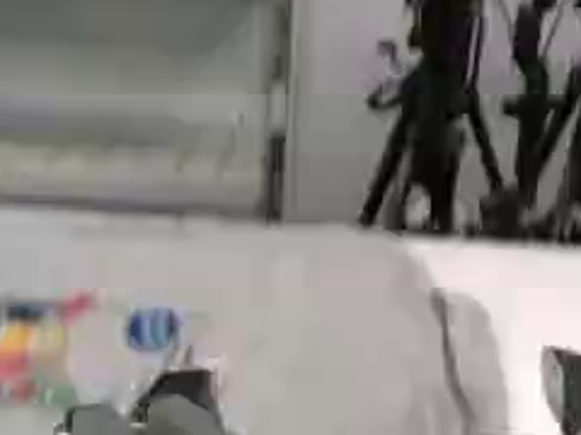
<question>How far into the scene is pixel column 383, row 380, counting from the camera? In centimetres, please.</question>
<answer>Approx. 49.7 centimetres.</answer>
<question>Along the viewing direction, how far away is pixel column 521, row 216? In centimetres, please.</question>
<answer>Approx. 126.5 centimetres.</answer>
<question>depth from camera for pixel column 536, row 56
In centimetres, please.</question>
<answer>Approx. 118.5 centimetres.</answer>
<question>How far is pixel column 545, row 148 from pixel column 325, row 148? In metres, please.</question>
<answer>Approx. 0.530 metres.</answer>
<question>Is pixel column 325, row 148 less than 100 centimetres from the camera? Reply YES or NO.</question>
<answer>NO.</answer>
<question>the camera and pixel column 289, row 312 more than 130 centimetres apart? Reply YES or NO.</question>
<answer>NO.</answer>
